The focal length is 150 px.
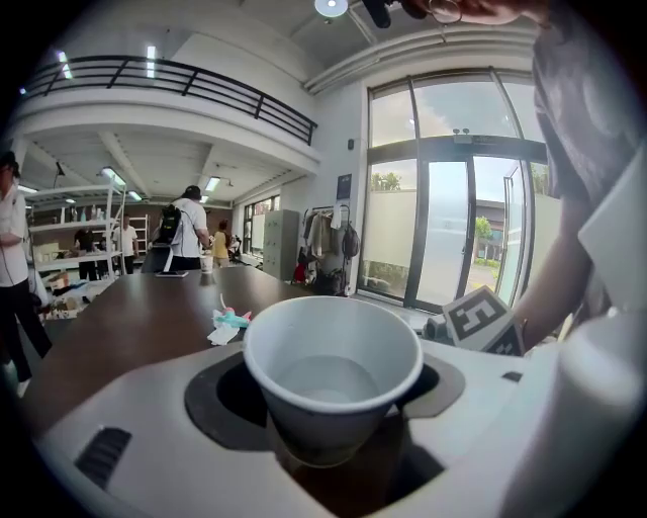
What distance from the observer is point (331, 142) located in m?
2.432

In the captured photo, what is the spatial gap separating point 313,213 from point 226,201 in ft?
13.634

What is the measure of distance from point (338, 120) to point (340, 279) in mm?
2950

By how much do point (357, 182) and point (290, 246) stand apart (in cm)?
168.3

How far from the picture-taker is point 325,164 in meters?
2.559

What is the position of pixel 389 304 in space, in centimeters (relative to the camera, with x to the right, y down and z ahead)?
(99.8, 68.8, 226.2)

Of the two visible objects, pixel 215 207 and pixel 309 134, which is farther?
pixel 215 207

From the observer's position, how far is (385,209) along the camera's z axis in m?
2.306

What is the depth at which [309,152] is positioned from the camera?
244.4cm

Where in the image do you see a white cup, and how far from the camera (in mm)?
(332, 368), 102 mm

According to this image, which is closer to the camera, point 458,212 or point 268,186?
point 458,212

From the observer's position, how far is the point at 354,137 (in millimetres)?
2148

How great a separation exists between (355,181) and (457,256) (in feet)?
6.143

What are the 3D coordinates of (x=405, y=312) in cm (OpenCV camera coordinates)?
(114.8, 74.8, 200.4)

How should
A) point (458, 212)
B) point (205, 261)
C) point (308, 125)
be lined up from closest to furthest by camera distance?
point (205, 261)
point (458, 212)
point (308, 125)

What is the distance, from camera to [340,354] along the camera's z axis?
103mm

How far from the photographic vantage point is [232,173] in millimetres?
2881

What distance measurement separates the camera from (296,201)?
3.042 meters
